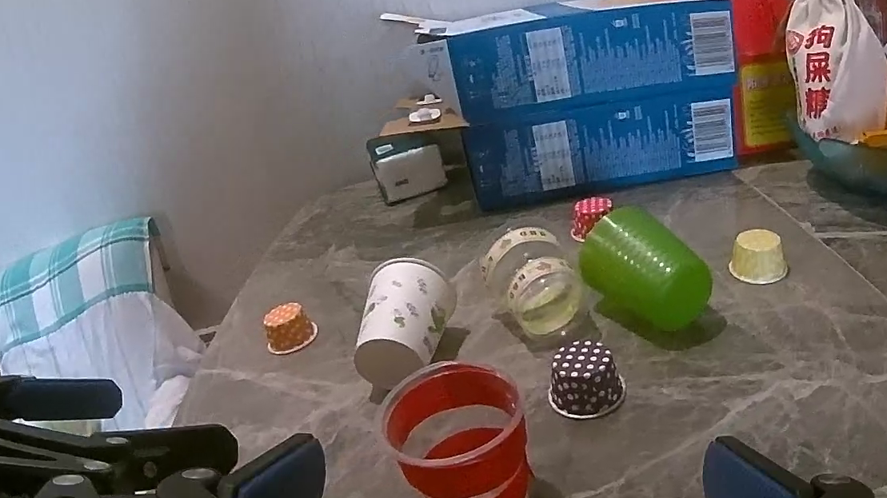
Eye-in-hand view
Pushing the bowl @ (871, 171) from its left side in the image, would it travel toward the edge or the middle of the photo? Answer: the edge
Ignoring the half of the frame that the green cup @ (635, 261) is missing from, which half remains to look at, left or right? Answer: right
A puck slides from the bowl @ (871, 171) horizontally toward the right border of the image. Will it go over the image's central vertical line? Answer: no
If you covered the left half of this photo with your hand, would most of the green cup @ (635, 261) still be visible? Answer: yes
